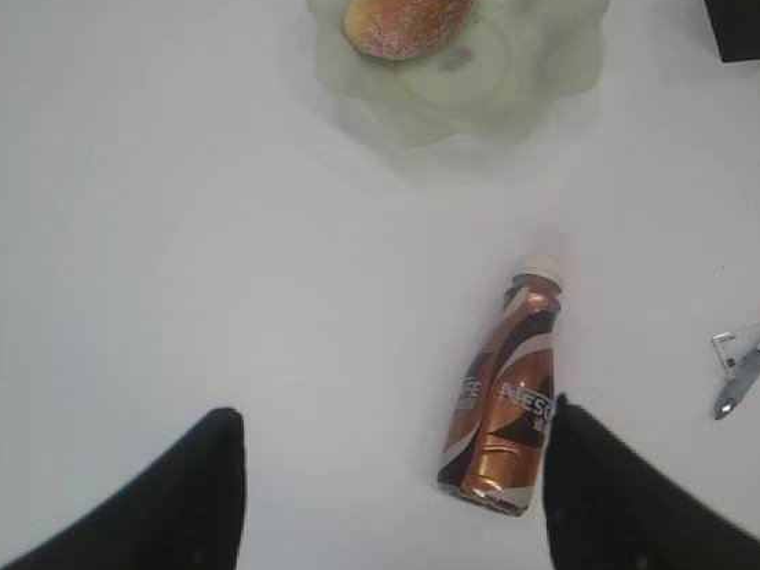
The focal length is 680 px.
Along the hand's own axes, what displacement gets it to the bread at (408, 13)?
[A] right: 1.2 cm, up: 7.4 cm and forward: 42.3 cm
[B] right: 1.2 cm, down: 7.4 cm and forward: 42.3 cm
A
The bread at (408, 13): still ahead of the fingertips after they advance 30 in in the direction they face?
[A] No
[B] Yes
A
